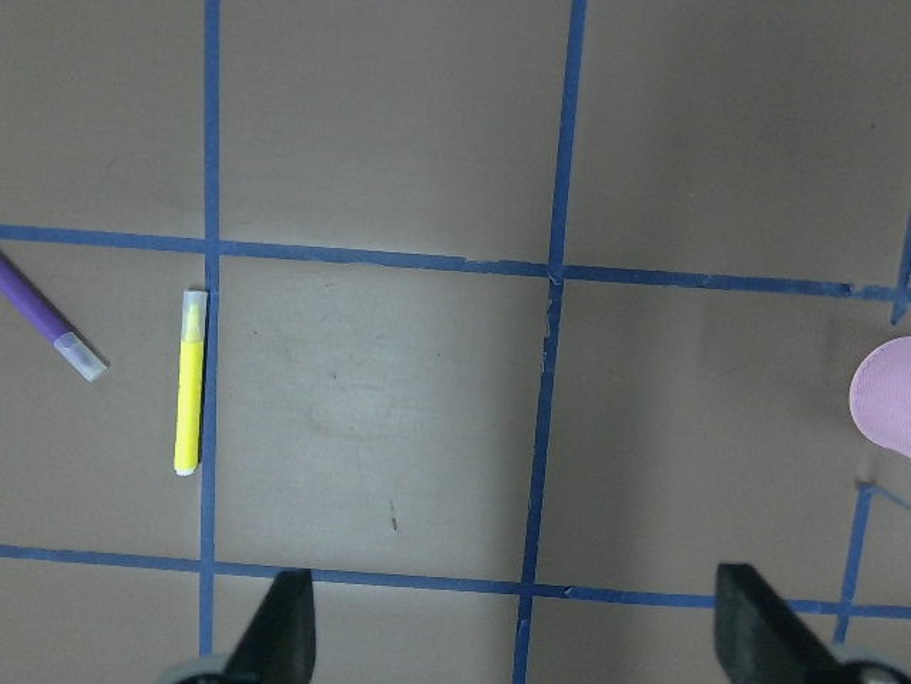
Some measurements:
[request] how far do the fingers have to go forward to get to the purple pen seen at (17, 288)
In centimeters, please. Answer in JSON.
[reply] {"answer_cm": 30.6}
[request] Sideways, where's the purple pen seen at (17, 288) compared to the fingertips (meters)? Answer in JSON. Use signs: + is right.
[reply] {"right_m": -0.323}
